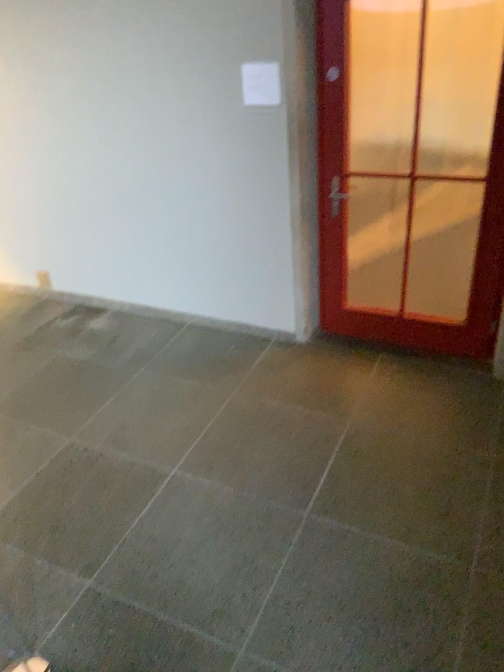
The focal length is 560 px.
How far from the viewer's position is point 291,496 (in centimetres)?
266

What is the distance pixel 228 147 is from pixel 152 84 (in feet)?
1.92

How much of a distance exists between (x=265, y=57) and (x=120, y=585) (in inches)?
104

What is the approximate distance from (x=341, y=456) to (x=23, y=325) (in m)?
2.72

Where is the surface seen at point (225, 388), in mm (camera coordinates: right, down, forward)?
(-153, 363, 3402)

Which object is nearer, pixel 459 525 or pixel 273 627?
pixel 273 627

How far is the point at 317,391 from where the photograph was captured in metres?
3.31

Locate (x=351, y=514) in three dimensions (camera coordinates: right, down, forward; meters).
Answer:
(0.46, 0.85, 2.55)

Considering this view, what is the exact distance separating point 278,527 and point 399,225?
1845 millimetres

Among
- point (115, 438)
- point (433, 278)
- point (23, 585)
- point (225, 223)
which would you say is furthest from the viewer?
point (225, 223)

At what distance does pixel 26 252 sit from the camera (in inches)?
180

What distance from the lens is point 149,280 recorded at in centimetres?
413

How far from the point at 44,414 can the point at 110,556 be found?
46.1 inches

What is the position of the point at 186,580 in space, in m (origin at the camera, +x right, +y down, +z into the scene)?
(-0.27, 1.04, 2.32)

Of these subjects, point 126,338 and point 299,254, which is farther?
point 126,338

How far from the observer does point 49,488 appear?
2.82 metres

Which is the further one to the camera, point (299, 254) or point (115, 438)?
point (299, 254)

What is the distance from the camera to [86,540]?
8.30 ft

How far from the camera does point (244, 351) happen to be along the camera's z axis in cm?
371

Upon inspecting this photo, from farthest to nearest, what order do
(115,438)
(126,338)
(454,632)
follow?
1. (126,338)
2. (115,438)
3. (454,632)

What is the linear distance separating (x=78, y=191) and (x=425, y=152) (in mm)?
2385

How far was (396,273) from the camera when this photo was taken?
3475 millimetres

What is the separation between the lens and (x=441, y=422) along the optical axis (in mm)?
2992
